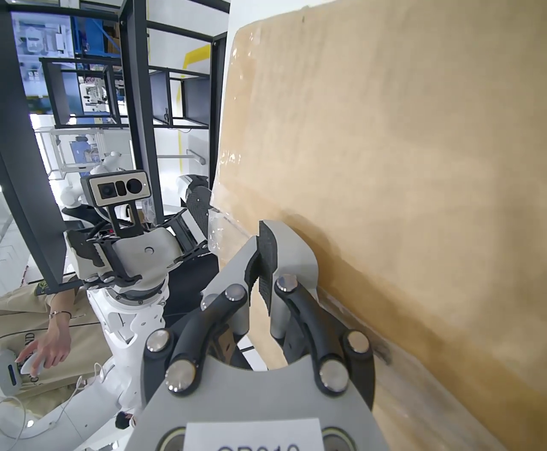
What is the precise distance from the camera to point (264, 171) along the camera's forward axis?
0.122 m

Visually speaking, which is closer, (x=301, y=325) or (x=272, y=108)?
(x=301, y=325)

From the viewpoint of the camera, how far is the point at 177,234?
216 mm

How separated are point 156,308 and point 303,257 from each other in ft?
0.941

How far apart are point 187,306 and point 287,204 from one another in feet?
2.687

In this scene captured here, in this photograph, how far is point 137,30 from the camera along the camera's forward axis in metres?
0.426

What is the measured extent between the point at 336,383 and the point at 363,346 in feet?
0.058

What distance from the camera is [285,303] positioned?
78mm

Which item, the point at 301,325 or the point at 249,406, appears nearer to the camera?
the point at 249,406

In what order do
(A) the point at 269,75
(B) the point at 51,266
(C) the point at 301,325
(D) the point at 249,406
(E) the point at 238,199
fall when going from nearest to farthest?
1. (D) the point at 249,406
2. (C) the point at 301,325
3. (A) the point at 269,75
4. (E) the point at 238,199
5. (B) the point at 51,266

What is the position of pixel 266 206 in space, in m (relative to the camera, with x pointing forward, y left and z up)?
(0.127, 0.001, 0.009)

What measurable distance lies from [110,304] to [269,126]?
0.286 m

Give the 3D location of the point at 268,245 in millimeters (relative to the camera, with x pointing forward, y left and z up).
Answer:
(102, 0, -11)

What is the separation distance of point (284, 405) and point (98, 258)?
7.11 inches

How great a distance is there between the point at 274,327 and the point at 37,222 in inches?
28.79

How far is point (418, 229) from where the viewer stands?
0.066m

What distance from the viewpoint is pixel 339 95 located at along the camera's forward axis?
0.261ft

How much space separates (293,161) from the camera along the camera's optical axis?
104 mm

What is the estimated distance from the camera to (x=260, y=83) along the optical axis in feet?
0.374

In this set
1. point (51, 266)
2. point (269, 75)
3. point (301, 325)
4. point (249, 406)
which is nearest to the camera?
point (249, 406)

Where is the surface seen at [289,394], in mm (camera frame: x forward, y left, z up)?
(51, -6, -44)

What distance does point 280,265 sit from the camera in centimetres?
8.7

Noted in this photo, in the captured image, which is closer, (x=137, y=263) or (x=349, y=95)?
(x=349, y=95)
